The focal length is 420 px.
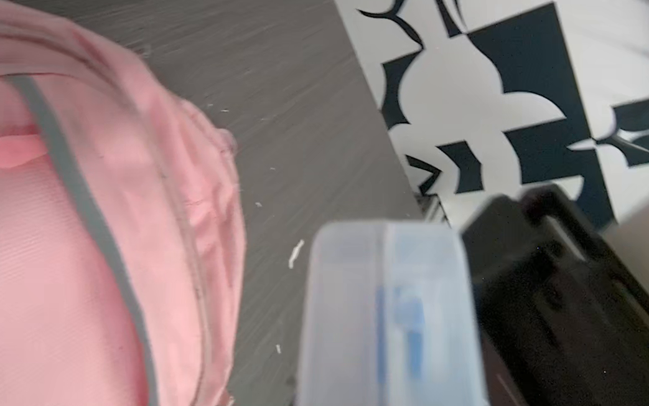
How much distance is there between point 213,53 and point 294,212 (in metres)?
0.187

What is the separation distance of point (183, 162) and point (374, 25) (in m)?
0.461

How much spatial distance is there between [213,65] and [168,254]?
8.93 inches

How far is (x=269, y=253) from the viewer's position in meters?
0.467

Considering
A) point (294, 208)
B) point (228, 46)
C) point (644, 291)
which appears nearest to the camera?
point (644, 291)

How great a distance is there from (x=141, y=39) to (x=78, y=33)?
0.370 ft

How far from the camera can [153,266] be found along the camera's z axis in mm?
266

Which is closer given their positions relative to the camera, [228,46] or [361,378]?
[361,378]

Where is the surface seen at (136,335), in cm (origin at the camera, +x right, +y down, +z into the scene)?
(-9.9, 6.3, 25.6)

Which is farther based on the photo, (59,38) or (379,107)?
(379,107)

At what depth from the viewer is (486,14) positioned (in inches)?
22.16

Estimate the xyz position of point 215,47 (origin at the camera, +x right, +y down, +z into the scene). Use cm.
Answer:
(-11.3, -15.6, 43.7)

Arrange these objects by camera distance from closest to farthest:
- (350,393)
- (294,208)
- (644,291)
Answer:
(350,393)
(644,291)
(294,208)

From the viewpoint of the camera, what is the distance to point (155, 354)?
266mm

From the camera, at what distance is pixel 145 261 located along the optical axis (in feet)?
0.857

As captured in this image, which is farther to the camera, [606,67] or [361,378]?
[606,67]

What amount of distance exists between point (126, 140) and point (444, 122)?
0.548 metres

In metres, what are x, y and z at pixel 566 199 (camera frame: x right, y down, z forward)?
(0.075, -0.001, 0.123)

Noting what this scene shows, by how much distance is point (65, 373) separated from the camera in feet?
0.763

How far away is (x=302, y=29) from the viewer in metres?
0.545

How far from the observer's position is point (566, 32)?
0.521m

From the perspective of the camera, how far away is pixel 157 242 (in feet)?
0.884

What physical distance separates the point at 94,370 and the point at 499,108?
59.2cm
